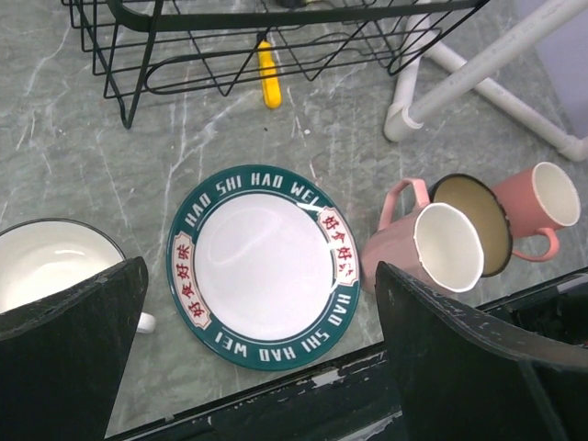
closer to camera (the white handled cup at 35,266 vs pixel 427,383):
Pixel 427,383
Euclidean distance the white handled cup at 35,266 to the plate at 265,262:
0.198 meters
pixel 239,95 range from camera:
0.452 meters
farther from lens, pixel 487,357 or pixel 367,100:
Pixel 367,100
